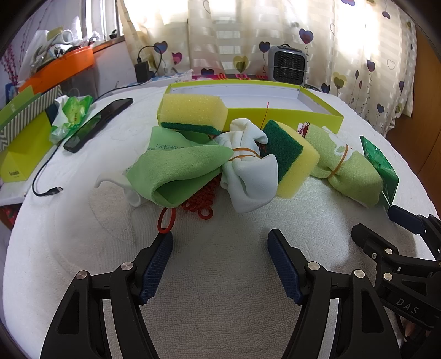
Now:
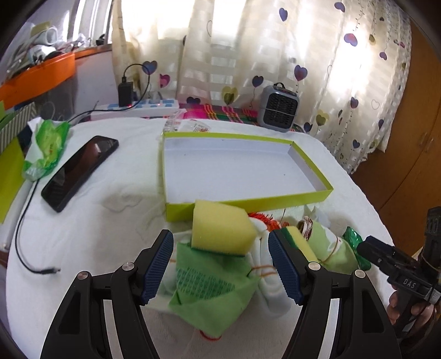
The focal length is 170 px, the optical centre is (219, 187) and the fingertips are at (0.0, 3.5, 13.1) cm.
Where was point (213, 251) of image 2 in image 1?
[181, 124]
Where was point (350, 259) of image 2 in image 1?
[370, 174]
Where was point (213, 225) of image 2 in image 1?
[181, 101]
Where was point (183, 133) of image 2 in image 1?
[188, 83]
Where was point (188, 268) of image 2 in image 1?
[157, 144]
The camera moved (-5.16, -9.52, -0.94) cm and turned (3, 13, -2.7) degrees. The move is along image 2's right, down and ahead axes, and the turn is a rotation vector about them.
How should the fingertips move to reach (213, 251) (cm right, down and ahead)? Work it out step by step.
In image 1: (181, 124)
Lens distortion: small
Without the rotation = (181, 124) rotated by (-3, -13, 2.7) degrees = (142, 127)
Shift in y = 127 - 251 = -124 px
Pixels from centre = 127 - 187 = -60 px
Depth = (focal length × move down - pixels from centre × move ahead) / shift = (170 × (-9.52) - (-60) × (-0.94)) / (-124) = (-1618.4 - 56.4) / (-124) = -1674.8 / (-124) = 13.5 cm
Right of the camera ≈ -0.5 cm
Down from the camera ≈ 5.3 cm
Offset = (right, down, depth) - fingertips = (-0.5, 5.3, 13.5) - (0.0, 3.5, 13.1) = (-0.5, 1.8, 0.4) cm
Between the fingers? no
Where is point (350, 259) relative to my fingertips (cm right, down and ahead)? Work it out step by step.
In image 1: (370, 174)
Lens distortion: too large to triangulate
Depth by eye ≈ 15.7 cm
Right of the camera ≈ 16.9 cm
Down from the camera ≈ 9.3 cm
Offset = (right, down, depth) - fingertips = (16.9, 9.3, 15.7) - (0.0, 3.5, 13.1) = (16.9, 5.8, 2.6) cm
Between the fingers? no
